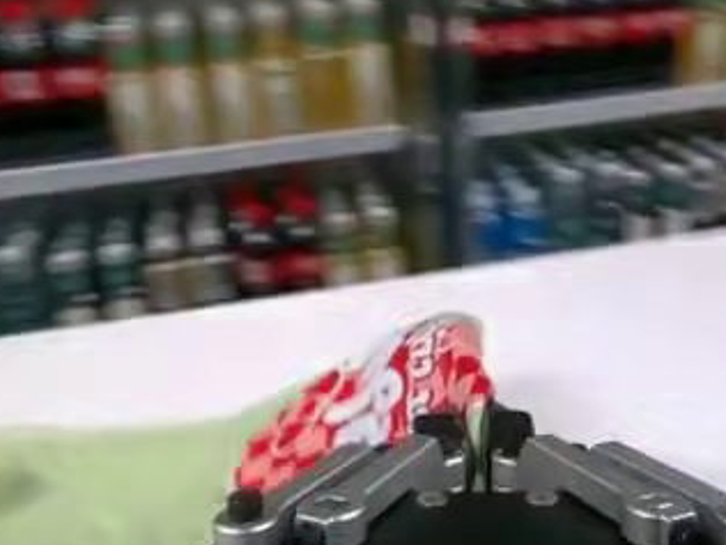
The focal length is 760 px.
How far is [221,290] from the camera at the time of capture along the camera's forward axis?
4.149 feet

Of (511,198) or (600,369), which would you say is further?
(511,198)

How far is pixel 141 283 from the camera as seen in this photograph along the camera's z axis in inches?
49.39

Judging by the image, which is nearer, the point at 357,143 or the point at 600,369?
the point at 600,369

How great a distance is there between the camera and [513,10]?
3.968 ft

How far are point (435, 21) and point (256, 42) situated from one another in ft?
0.93

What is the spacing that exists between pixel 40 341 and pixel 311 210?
0.78 meters

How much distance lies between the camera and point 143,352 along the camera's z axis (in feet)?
1.55

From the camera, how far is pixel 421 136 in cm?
116.8

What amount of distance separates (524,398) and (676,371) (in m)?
0.09

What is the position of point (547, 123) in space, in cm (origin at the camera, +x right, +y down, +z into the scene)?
(31.1, -25.0, 124.0)

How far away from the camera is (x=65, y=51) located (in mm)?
1108

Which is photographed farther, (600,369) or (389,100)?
(389,100)

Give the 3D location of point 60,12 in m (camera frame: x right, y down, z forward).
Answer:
(-0.432, -0.374, 1.109)

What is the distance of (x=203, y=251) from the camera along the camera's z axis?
1.24 metres

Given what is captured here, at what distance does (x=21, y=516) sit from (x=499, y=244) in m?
1.06

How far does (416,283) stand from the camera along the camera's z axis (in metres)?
0.53
